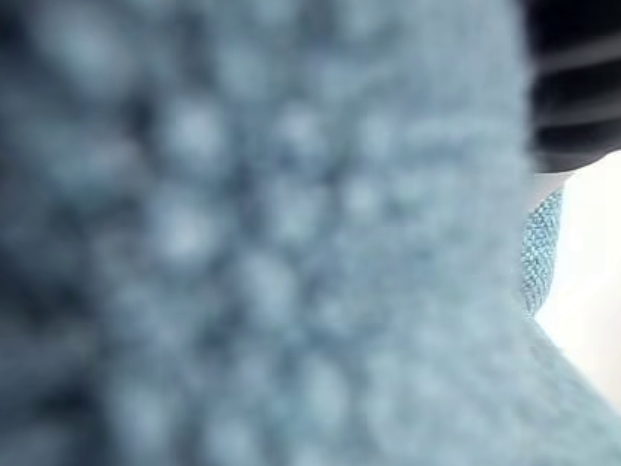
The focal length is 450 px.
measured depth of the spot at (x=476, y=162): 48mm
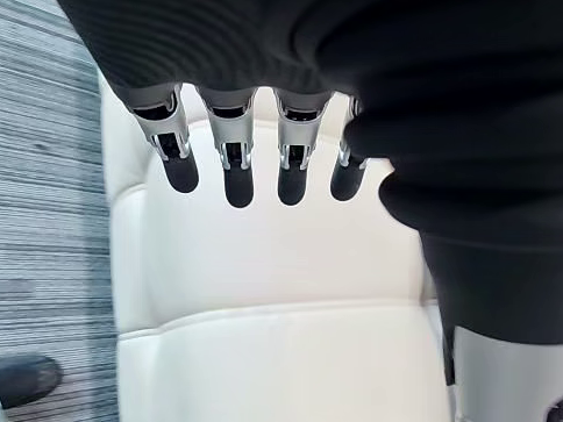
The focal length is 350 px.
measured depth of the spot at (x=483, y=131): 46mm
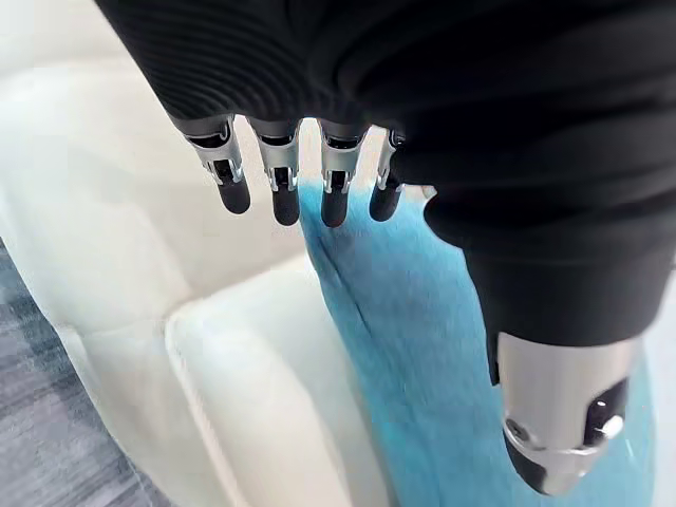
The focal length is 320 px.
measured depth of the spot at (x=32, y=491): 454mm
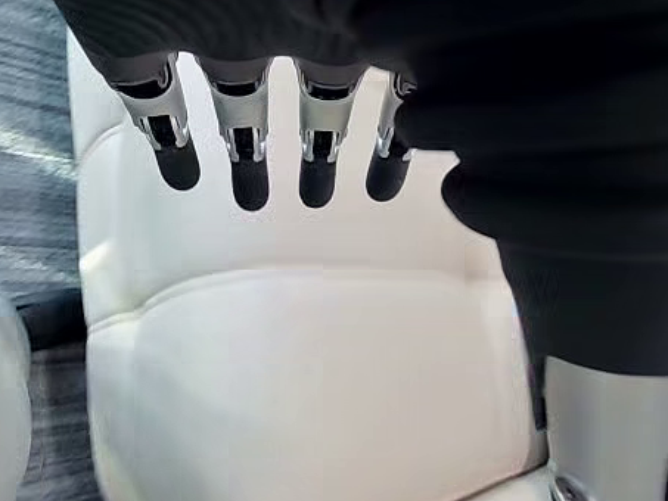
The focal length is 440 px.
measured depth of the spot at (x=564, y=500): 77mm
